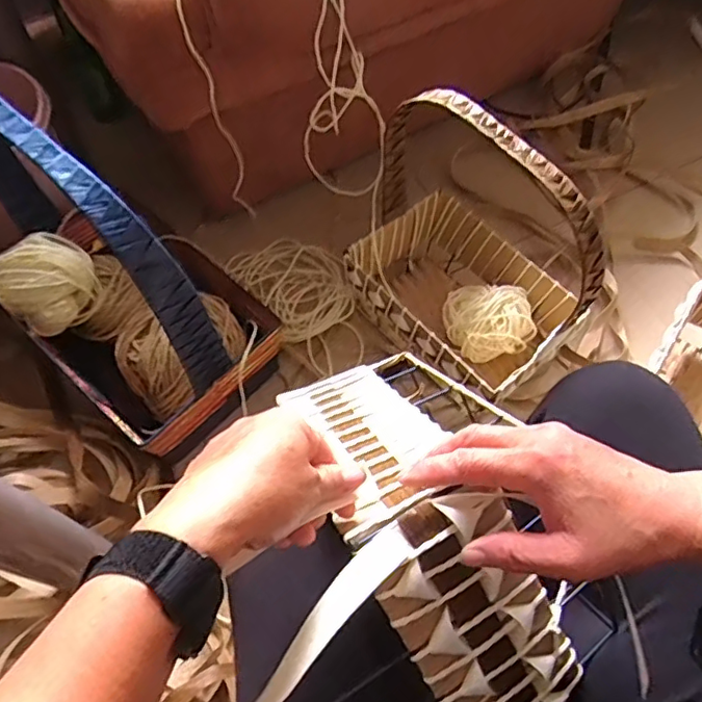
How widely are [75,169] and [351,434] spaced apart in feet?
1.335

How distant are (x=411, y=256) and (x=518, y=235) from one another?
0.842 feet

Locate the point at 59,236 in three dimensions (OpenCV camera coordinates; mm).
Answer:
(-458, -179, 987)

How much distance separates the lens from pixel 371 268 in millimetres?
1044

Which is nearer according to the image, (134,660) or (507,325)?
(134,660)

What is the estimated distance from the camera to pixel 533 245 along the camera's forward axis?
125.2 cm

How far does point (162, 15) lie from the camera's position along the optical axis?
30.58 inches

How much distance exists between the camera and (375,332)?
3.556 ft

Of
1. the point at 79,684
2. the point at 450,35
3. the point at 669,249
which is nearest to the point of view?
the point at 79,684

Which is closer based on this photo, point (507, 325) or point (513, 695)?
point (513, 695)

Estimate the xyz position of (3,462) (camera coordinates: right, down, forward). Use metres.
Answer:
(-0.564, 0.182, 1.011)

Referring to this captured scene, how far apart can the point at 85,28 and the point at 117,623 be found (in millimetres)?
921

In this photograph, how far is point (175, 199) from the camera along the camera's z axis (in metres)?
1.332

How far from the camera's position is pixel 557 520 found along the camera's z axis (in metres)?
0.310

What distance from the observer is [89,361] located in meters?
1.101

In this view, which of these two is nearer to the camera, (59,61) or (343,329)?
(343,329)

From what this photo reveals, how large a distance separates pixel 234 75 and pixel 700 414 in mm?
966

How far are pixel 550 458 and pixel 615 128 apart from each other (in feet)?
4.145

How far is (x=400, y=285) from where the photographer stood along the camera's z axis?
45.17 inches

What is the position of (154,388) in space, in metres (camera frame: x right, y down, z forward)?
(-0.295, 0.057, 0.929)

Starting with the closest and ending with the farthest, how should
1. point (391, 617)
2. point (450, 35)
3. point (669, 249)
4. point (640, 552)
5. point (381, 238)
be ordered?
1. point (640, 552)
2. point (391, 617)
3. point (381, 238)
4. point (669, 249)
5. point (450, 35)

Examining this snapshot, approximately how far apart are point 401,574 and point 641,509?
5.77 inches

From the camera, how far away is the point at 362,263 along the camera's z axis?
1.040m
